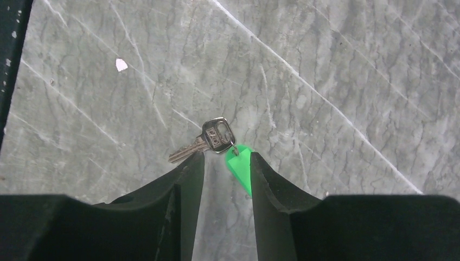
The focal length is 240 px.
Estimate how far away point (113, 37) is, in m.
0.169
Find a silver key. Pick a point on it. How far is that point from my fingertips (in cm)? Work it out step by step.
Where the fingertips would meet: at (225, 159), depth: about 14.9 cm
Silver key: at (216, 140), depth: about 17.4 cm
Ahead = object depth - fingertip depth = 17.4 - 14.9 = 2.5 cm
Right of the fingertips: about -0.8 cm
Down from the fingertips: about -1.1 cm
Total distance = sqrt(ahead^2 + right^2 + down^2) = sqrt(2.5^2 + (-0.8)^2 + (-1.1)^2) = 2.8 cm
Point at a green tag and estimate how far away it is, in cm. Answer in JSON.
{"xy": [238, 161], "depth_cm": 17.5}
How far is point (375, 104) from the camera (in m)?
0.170
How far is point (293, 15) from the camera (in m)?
0.163
